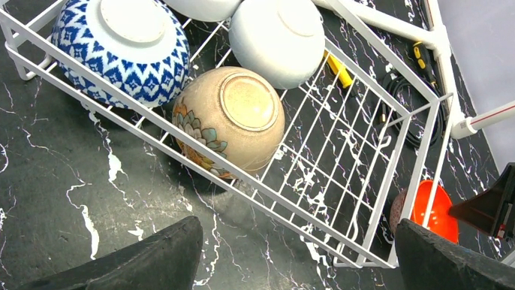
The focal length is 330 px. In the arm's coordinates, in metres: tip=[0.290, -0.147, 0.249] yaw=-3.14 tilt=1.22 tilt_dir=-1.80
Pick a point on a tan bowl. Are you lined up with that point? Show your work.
Tan bowl: at (230, 120)
Where the gripper would land if it went straight down: (180, 252)
Error right in the picture ~ 0.007 m
Error up in the picture ~ 0.107 m
Picture right, in the arm's axes = (cos(yaw), sin(yaw)) = (cos(-3.14), sin(-3.14)) = (-1.000, -0.002)
Picture up, in the arm's axes = (-sin(yaw), cos(yaw)) = (0.002, -1.000)
Move = error right * picture right + error up * picture up = 0.007 * (-1.000, -0.002) + 0.107 * (0.002, -1.000) = (-0.007, -0.107) m
Goal = tip + move = (0.290, -0.147) + (-0.007, -0.107) = (0.283, -0.254) m
Length of the move = sqrt((-0.007)**2 + (-0.107)**2) = 0.107 m
Lined up (within 0.02 m)? 0.107 >= 0.02, so no
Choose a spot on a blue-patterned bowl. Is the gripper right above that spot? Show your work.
Blue-patterned bowl: at (121, 49)
Where the gripper would land if it went straight down: (180, 252)
Error right in the picture ~ -0.084 m
Error up in the picture ~ 0.151 m
Picture right, in the arm's axes = (cos(yaw), sin(yaw)) = (cos(-3.14), sin(-3.14)) = (-1.000, -0.002)
Picture up, in the arm's axes = (-sin(yaw), cos(yaw)) = (0.002, -1.000)
Move = error right * picture right + error up * picture up = -0.084 * (-1.000, -0.002) + 0.151 * (0.002, -1.000) = (0.084, -0.151) m
Goal = tip + move = (0.290, -0.147) + (0.084, -0.151) = (0.374, -0.298) m
Length of the move = sqrt(0.084**2 + (-0.151)**2) = 0.173 m
Lined up (within 0.02 m)? 0.173 >= 0.02, so no
